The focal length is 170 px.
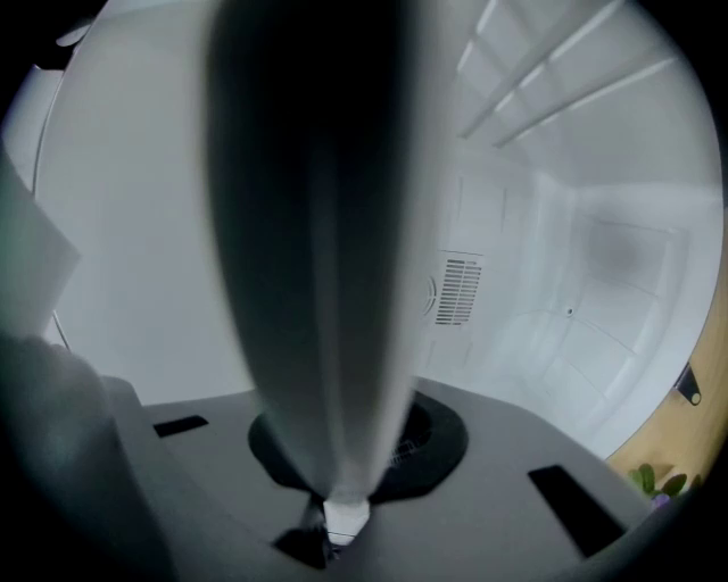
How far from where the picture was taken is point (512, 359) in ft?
0.75

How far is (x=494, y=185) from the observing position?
150mm

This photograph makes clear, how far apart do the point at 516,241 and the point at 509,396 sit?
310 millimetres

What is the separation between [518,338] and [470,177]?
0.25 metres

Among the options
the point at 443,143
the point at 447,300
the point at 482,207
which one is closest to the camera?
the point at 443,143

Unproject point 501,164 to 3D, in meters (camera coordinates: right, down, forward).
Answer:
(0.152, -0.138, 0.136)

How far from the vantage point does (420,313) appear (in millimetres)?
212

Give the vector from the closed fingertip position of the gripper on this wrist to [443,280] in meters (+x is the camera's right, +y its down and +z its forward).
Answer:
(0.101, -0.062, 0.089)

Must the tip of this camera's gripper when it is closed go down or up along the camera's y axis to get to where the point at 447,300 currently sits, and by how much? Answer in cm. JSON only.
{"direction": "up", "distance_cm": 3.7}

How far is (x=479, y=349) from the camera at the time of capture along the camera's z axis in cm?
22.7

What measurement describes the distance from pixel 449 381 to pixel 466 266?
196 millimetres

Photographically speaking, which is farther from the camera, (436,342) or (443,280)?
(436,342)

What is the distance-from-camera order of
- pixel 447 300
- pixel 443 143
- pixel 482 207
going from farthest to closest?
pixel 447 300 > pixel 482 207 > pixel 443 143

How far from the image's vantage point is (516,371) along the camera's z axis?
9.29 inches

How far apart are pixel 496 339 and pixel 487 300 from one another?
2.92 inches

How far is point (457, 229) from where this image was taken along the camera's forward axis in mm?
173

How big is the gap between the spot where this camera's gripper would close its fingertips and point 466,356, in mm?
214

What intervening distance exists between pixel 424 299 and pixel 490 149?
18.7 centimetres

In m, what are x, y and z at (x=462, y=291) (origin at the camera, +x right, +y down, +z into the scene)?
(0.122, 0.004, 0.199)

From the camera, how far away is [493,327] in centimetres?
21.3

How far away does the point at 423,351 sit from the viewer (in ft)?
0.77

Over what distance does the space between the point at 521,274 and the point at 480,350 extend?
0.13 meters

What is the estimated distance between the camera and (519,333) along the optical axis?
212 millimetres

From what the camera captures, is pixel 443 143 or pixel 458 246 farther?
pixel 458 246

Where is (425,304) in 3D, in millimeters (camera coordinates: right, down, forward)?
(76, 20, 207)
